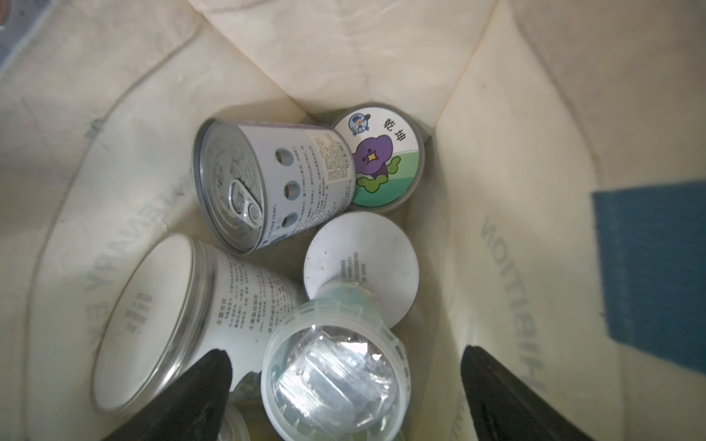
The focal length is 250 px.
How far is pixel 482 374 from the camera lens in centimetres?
8.1

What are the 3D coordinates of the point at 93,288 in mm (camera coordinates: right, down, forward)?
(-150, 38, 146)

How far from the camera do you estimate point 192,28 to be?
0.103m

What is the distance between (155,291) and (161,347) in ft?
0.104

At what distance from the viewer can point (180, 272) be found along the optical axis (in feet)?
0.426

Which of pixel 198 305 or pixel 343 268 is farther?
pixel 343 268

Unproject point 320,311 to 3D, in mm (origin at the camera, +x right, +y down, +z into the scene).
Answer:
(-11, 38, 111)

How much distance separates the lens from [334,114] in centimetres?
20.0

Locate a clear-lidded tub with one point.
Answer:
(335, 377)

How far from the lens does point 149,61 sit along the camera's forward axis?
0.108 m

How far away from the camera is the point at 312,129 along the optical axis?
0.168 meters

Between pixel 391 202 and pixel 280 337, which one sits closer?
pixel 280 337

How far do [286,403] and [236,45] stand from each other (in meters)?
0.158

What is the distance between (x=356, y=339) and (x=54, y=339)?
166 millimetres

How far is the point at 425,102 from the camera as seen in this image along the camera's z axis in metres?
0.156

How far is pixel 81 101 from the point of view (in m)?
0.105

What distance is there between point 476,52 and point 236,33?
0.336ft

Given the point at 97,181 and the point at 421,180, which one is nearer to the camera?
the point at 97,181
